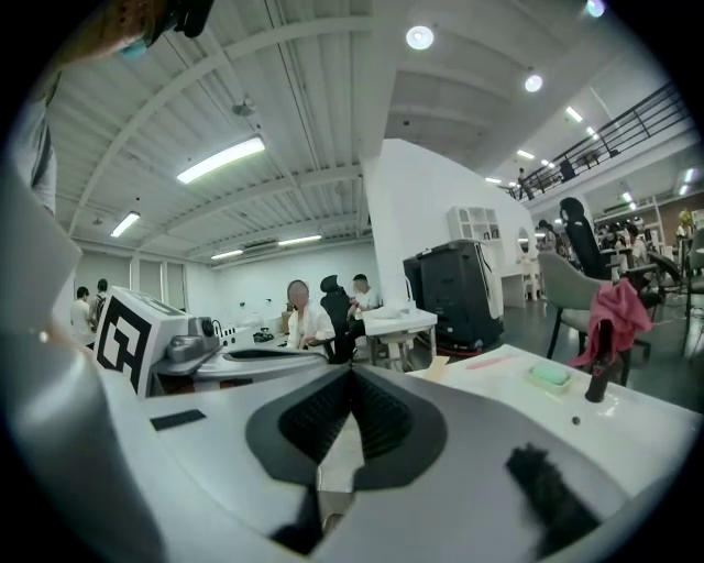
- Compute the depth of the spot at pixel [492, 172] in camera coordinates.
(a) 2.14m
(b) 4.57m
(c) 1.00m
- (b) 4.57m
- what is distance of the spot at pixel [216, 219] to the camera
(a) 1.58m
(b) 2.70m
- (b) 2.70m
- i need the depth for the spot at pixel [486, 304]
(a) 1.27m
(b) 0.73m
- (a) 1.27m
